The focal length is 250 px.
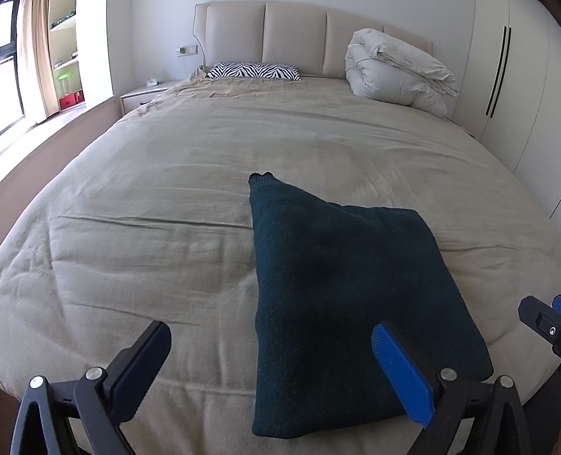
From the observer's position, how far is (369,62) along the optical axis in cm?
117.5

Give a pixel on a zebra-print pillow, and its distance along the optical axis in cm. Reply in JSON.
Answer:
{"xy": [253, 71], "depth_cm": 142.3}

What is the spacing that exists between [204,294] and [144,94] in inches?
80.02

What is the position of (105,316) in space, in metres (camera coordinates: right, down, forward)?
(-0.187, 0.091, 0.197)

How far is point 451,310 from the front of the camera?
0.733 feet

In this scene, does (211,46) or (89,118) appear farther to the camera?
(211,46)

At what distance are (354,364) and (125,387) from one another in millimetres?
188

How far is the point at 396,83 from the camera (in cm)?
114.1

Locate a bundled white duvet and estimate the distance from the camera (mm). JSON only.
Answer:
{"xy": [397, 71], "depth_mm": 1103}

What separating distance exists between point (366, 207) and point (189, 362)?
32.3cm

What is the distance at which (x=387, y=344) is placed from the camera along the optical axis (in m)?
0.090

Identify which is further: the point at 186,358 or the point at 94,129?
the point at 94,129

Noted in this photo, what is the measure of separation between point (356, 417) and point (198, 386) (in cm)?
13.8

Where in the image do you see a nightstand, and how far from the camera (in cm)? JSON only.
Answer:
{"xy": [143, 93], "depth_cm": 154.0}

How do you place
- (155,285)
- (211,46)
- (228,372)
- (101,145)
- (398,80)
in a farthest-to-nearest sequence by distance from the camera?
(211,46)
(398,80)
(101,145)
(155,285)
(228,372)

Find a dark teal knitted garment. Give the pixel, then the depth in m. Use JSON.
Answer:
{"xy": [342, 294], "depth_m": 0.243}

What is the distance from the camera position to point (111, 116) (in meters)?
1.447

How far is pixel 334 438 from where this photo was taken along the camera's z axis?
0.143m

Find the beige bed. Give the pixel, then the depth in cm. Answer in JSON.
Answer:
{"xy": [175, 198], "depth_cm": 34.1}

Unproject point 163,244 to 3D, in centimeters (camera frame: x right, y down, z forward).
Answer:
(-14.4, 1.9, 27.6)

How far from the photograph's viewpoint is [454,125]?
119.0cm

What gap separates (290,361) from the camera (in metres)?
0.183
